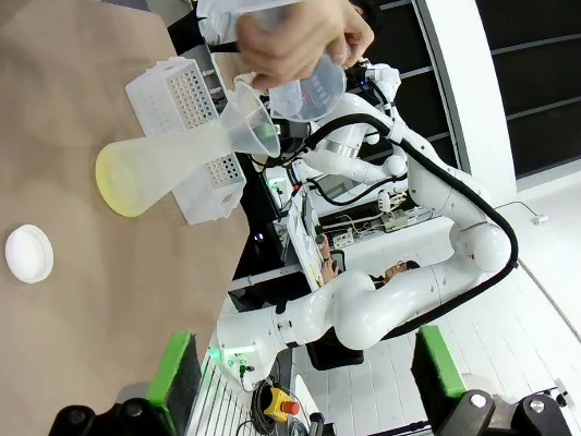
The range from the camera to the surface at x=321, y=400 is 10 ft.
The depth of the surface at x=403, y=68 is 14 ft.
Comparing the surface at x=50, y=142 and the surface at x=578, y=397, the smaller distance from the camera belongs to the surface at x=50, y=142.
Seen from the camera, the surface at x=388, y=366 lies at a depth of 10 ft.
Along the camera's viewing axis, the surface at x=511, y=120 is 14 ft out.
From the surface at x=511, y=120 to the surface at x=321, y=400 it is 13 ft.
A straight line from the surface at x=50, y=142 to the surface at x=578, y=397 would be 10 ft long.
